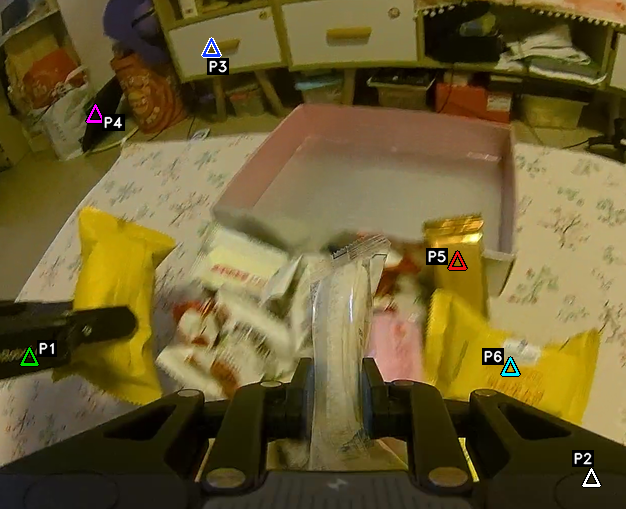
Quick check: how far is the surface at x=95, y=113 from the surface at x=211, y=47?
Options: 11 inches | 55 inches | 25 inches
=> 25 inches
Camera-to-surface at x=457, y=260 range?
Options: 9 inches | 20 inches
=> 9 inches
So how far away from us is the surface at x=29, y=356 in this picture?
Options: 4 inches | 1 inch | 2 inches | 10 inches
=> 4 inches
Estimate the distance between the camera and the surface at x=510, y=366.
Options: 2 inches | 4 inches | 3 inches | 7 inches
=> 7 inches
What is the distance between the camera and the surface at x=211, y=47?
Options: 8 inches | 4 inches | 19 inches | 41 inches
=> 41 inches
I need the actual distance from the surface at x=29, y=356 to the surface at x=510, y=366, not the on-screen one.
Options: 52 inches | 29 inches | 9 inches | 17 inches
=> 9 inches
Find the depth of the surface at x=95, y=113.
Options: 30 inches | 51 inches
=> 51 inches
